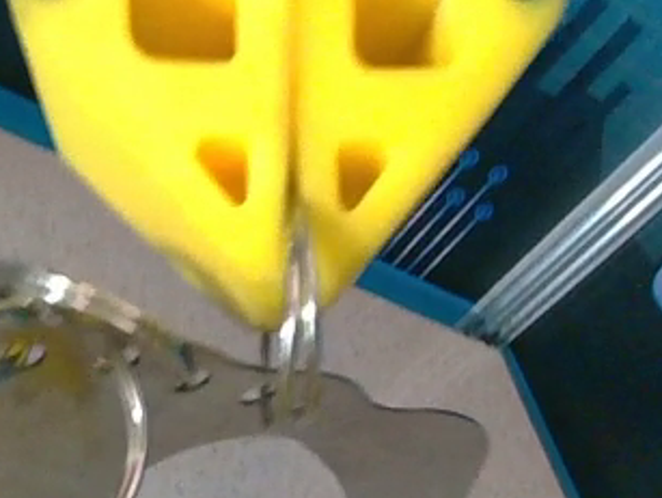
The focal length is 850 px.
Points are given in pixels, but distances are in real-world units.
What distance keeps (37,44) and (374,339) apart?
67.0 centimetres

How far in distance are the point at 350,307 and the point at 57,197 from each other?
278 mm

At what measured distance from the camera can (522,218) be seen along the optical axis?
874mm

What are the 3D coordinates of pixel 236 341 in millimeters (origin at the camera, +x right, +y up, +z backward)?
(-69, -67, -608)

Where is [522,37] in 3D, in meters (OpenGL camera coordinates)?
(0.017, 0.019, -0.081)

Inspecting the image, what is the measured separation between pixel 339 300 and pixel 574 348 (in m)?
0.26

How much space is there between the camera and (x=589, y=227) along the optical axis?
33.94 inches

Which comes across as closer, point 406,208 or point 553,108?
point 406,208

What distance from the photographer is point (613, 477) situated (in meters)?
0.77

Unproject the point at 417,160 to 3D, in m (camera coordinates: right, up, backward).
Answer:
(0.008, 0.008, -0.080)

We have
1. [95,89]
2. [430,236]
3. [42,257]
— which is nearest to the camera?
[95,89]

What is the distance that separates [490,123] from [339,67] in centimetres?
73.6

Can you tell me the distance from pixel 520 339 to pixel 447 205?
0.579 feet

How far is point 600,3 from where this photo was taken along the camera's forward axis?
73.8cm

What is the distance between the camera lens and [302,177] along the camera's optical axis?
7.7cm

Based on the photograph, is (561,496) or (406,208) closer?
(406,208)

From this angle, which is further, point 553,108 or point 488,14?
point 553,108

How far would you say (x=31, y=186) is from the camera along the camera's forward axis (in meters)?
0.58

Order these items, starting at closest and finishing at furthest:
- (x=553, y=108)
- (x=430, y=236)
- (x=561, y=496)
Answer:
(x=561, y=496)
(x=553, y=108)
(x=430, y=236)

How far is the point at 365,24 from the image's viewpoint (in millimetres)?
84

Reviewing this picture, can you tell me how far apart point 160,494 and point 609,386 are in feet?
1.63

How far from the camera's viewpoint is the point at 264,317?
0.08 m

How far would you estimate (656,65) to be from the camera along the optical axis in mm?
787
